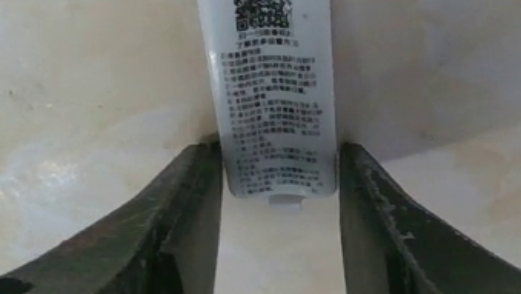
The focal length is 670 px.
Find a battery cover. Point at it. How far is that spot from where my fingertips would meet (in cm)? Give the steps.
Where the fingertips would meet: at (274, 159), depth ≈ 14.9 cm
Battery cover: at (263, 48), depth ≈ 12.9 cm
Ahead = object depth - fingertip depth = 12.9 - 14.9 = -2.0 cm
Right of the fingertips ≈ -0.2 cm
Down from the fingertips ≈ -2.4 cm
Straight-line distance = sqrt(ahead^2 + right^2 + down^2) = sqrt((-2.0)^2 + (-0.2)^2 + (-2.4)^2) = 3.1 cm
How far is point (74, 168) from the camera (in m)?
0.156
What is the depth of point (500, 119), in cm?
14.1
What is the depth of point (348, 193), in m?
0.126
